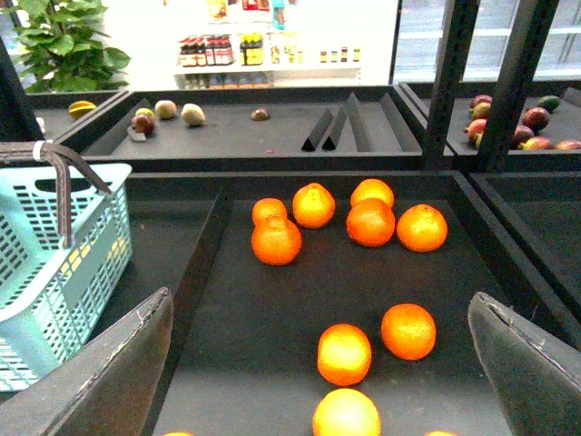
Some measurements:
Not the pixel distance, the real one: how far is the point at (314, 204) from the point at (525, 39)?
52.3 centimeters
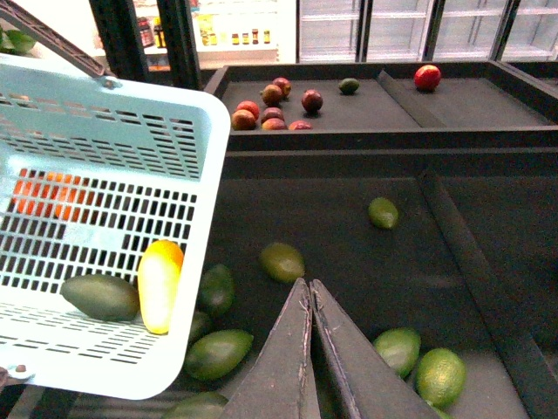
Not the pixel distance, the real one: how far is the point at (144, 153) from the point at (404, 211)?
57.5 centimeters
